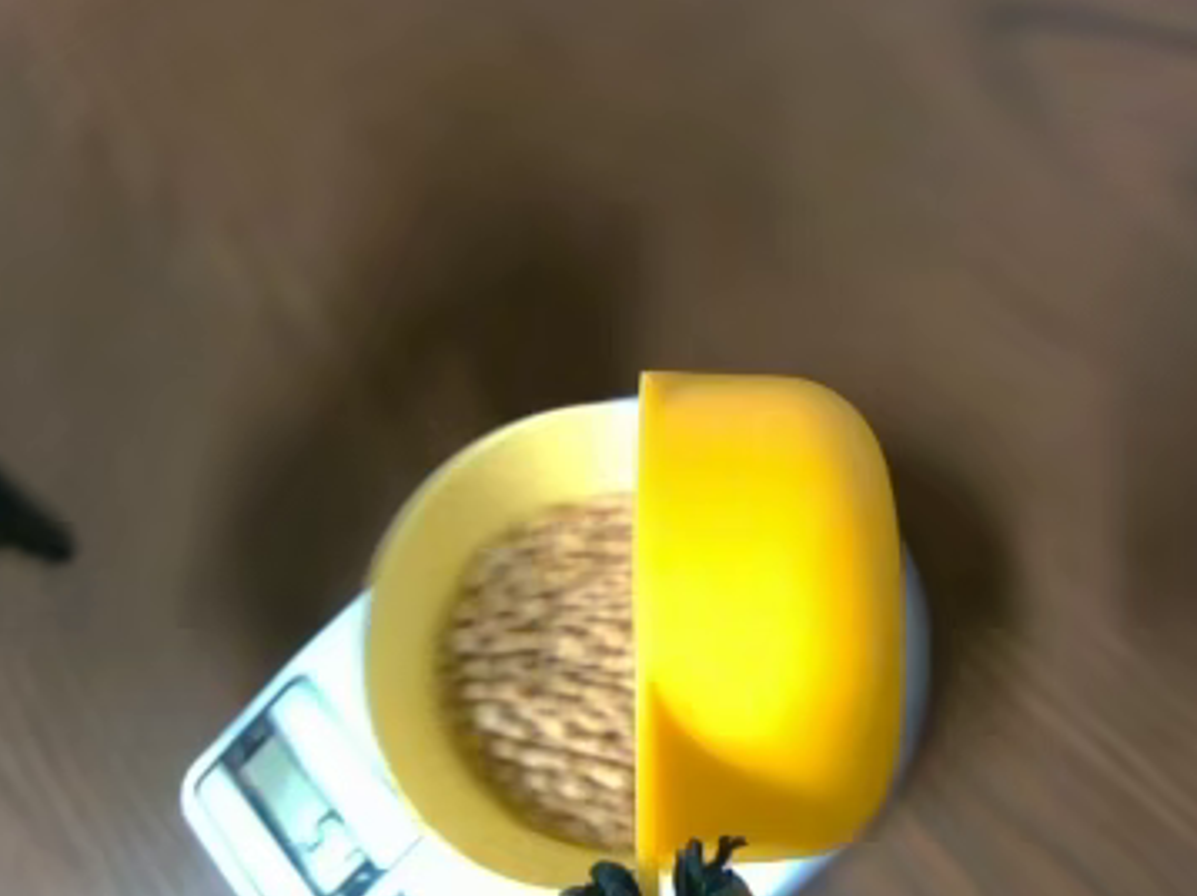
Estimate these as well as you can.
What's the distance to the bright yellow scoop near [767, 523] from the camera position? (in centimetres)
About 12.4 cm from the camera.
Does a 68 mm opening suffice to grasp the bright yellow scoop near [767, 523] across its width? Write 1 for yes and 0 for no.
1
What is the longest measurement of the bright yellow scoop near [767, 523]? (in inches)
Looks like 2.3 in.
